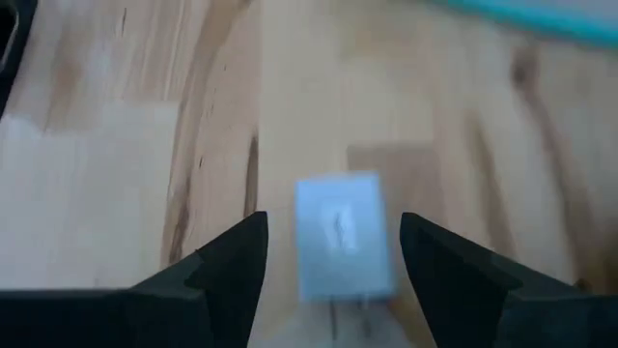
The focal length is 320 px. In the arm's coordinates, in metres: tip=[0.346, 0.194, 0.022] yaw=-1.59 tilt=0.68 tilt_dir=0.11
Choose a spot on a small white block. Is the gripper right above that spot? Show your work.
Small white block: pixel (340, 235)
Going straight down, the gripper lands at: (338, 233)
Error right in the image ≈ 0.001 m
Error up in the image ≈ -0.001 m
Image right, in the arm's axes = (cos(yaw), sin(yaw)) = (cos(-1.59), sin(-1.59)) = (-0.019, -1.000)
Image up, in the arm's axes = (-sin(yaw), cos(yaw)) = (1.000, -0.019)
Move = error right × image right + error up × image up = 0.001 × (-0.019, -1.000) + (-0.001) × (1.000, -0.019) = (-0.001, -0.001) m
Goal = tip + move = (0.346, 0.194) + (-0.001, -0.001) = (0.345, 0.193) m
Length of the move = √((-0.001)² + (-0.001)²) = 0.001 m
Lined up (within 0.02 m)? 0.001 < 0.02, so yes
